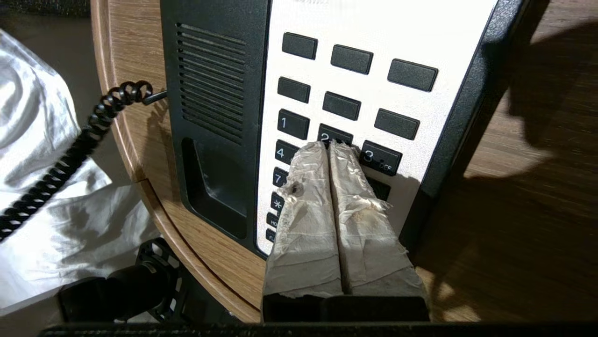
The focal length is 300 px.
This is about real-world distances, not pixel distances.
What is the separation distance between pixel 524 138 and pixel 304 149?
84 mm

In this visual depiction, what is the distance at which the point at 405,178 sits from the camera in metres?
0.113

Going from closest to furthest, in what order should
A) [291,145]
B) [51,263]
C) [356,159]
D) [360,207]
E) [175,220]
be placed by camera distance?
[360,207], [356,159], [291,145], [175,220], [51,263]

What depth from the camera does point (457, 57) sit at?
0.090 m

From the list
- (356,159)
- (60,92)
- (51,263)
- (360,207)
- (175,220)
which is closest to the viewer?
(360,207)

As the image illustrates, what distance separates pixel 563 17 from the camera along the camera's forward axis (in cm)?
9.6

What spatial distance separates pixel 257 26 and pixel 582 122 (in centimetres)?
12.3

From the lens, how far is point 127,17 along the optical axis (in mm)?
238

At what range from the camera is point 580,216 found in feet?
0.371

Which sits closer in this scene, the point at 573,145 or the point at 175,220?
the point at 573,145

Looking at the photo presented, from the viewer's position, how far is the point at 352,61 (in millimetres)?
106

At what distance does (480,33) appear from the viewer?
8.5cm

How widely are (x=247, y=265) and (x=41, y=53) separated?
0.480m

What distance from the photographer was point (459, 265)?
14.7 cm

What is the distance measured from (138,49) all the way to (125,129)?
81mm

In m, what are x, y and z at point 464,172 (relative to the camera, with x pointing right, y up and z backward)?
(0.071, -0.001, -0.131)

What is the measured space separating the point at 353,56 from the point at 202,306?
53.3cm

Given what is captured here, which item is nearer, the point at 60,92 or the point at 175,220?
the point at 175,220

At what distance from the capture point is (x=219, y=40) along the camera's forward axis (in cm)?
13.4

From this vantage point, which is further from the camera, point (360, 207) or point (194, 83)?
point (194, 83)

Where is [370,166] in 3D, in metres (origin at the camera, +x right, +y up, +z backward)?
(0.027, 0.001, -0.118)

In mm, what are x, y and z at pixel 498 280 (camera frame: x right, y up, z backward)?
(91, -51, -138)

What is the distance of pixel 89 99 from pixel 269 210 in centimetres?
53.2
